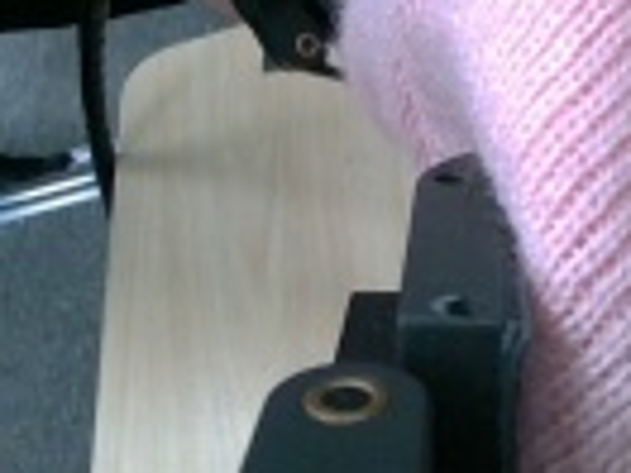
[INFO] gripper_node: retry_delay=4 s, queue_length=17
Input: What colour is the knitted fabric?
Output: The knitted fabric is pink.
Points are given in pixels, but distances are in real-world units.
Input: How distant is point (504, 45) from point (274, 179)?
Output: 14.1 inches.
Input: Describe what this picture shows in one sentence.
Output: A blurry close-up shows pink knitted material beside dark mechanical parts, with a pale wood-grain surface and a grey floor behind them.
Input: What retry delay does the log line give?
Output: 4 s
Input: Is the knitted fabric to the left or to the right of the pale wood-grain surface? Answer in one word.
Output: Right
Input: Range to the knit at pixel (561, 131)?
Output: 3.4 inches.
